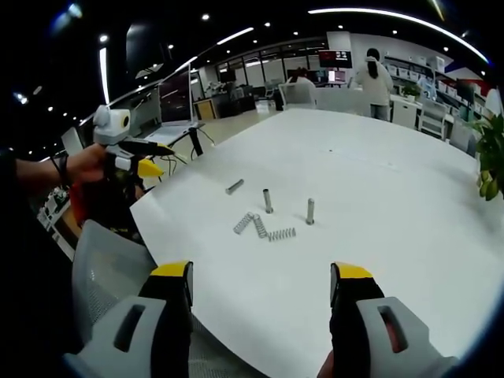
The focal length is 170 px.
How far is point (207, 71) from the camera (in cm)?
461.4
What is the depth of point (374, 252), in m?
0.227
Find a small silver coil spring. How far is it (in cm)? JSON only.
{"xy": [239, 228], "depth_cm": 33.4}
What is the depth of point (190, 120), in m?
0.535
